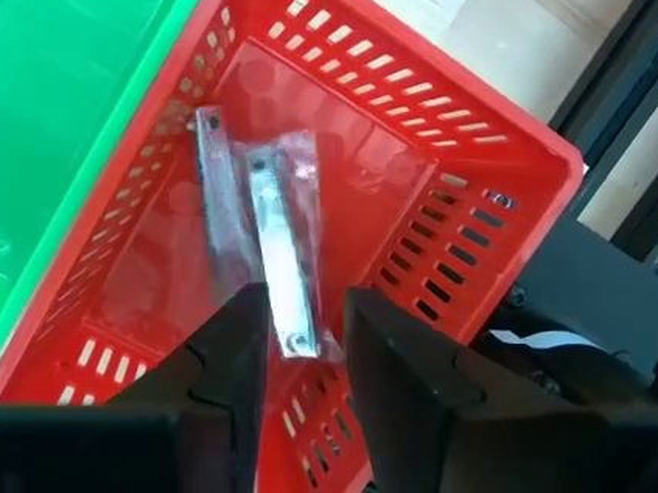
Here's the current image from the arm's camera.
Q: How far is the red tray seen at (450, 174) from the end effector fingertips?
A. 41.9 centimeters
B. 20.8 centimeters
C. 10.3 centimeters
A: C.
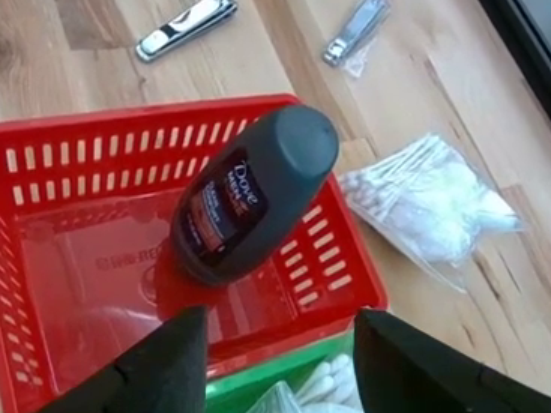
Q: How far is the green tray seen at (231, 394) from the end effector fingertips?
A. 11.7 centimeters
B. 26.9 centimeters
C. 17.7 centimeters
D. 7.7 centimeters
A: D.
